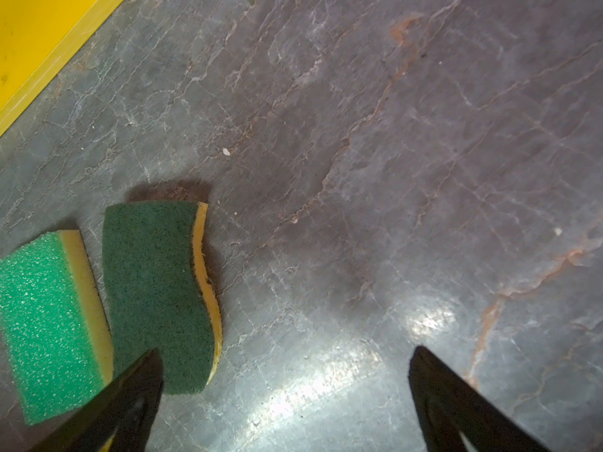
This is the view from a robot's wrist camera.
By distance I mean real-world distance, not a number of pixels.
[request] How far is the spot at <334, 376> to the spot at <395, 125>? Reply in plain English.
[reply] My estimate is 14.8 cm.
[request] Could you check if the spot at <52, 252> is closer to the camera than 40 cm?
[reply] yes
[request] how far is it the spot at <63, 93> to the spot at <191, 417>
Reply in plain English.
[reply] About 25.2 cm.
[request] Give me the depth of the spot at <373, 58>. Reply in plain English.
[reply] I'd estimate 15.7 cm.
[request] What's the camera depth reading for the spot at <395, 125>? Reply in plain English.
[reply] Its depth is about 15.6 cm.
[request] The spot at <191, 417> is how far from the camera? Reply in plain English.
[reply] Somewhere near 17.3 cm.
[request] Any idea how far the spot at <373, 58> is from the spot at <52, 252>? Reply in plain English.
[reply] Around 24.7 cm.
